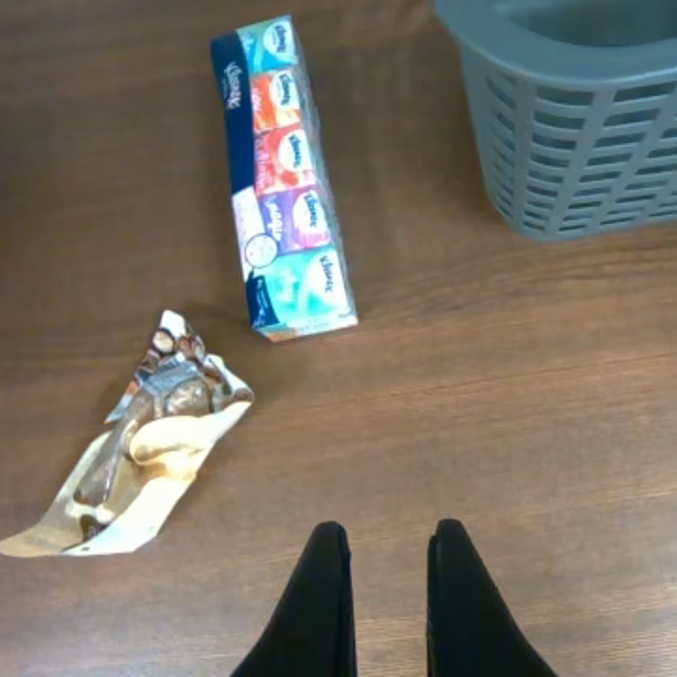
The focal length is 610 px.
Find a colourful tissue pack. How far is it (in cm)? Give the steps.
Location: (283, 205)
Opposite edges: (231, 188), (323, 170)
Apparent size = √((323 − 231)² + (188 − 170)²) = 94 px
Real size ≈ 7.3 cm
Distance = focal length × real size ÷ apparent size = 610 × 7.3 ÷ 94 = 47.4 cm
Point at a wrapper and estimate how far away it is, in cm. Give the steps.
Location: (183, 403)
Opposite edges: (63, 553), (211, 354)
Apparent size = √((211 − 63)² + (553 − 354)²) = 248 px
Real size ≈ 17.4 cm
Distance = focal length × real size ÷ apparent size = 610 × 17.4 ÷ 248 = 42.8 cm
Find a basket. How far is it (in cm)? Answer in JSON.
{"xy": [668, 110], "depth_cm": 28.2}
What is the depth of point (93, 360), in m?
0.508
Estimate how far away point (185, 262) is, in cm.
52.4
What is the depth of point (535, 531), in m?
0.454
